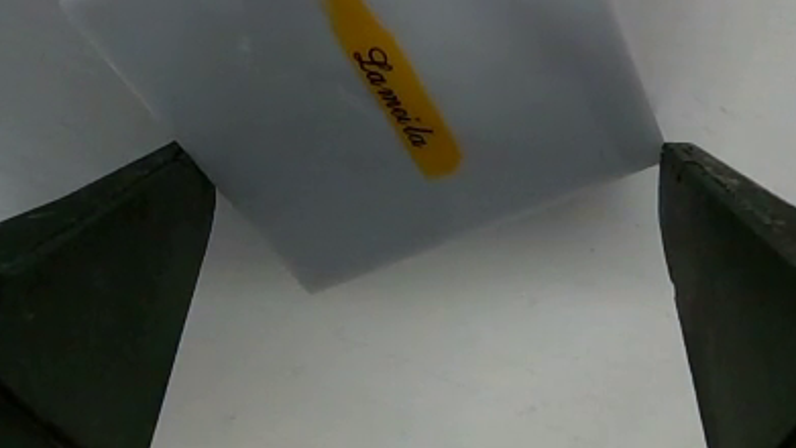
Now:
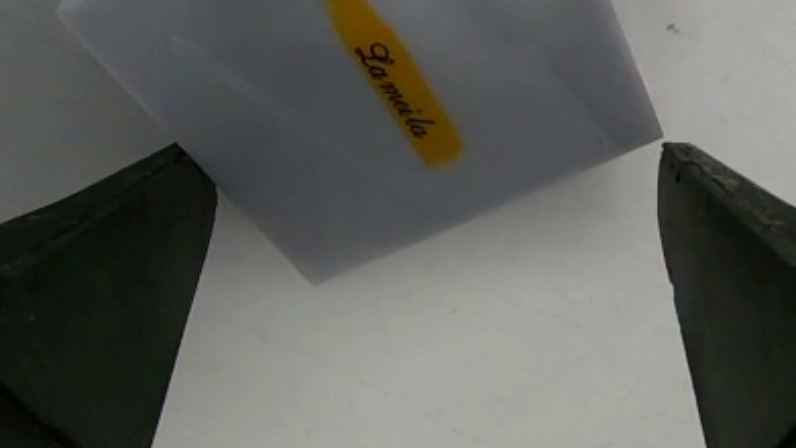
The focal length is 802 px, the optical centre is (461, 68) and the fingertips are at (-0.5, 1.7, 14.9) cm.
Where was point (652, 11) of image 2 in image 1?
out of view
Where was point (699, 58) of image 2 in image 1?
[765, 15]
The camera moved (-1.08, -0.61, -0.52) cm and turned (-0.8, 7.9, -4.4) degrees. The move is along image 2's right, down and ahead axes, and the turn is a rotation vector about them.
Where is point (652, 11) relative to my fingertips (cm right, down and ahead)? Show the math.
In image 1: out of view, so can't triangulate
Depth ≈ 14.8 cm
Right of the camera = (x - centre x) × depth / focal length = (652 - 461) × 14.8 / 802 = 3.5 cm
Down from the camera = (y - centre y) × depth / focal length = (11 - 68) × 14.8 / 802 = -1.1 cm
From the fingertips = (right, down, depth) - fingertips = (3.5, -1.1, 14.8) - (-0.5, 1.7, 14.9) = (4.0, -2.8, -0.1) cm
Is that point where the fingertips would close? no
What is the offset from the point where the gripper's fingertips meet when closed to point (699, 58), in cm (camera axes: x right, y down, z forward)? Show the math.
In image 1: (765, 15)
Lens distortion: small
Corrected for the turn = (765, 15) rotated by (0.8, -7.9, 4.4) degrees = (648, 25)
Parallax in x = 648 - 699 = -51 px
Pixels from centre = 648 - 461 = 187 px
Depth = (focal length × move right - pixels from centre × move ahead) / parallax = (802 × (-1.08) - 187 × (-0.52)) / (-51) = (-866.16 - (-97.24)) / (-51) = -768.92 / (-51) = 15.1 cm
Right of the camera = (x - centre x) × depth / focal length = (699 - 461) × 15.1 / 802 = 4.5 cm
Down from the camera = (y - centre y) × depth / focal length = (58 - 68) × 15.1 / 802 = -0.2 cm
From the fingertips = (right, down, depth) - fingertips = (4.5, -0.2, 15.1) - (-0.5, 1.7, 14.9) = (5.0, -1.9, 0.2) cm
Is that point where the fingertips would close? no
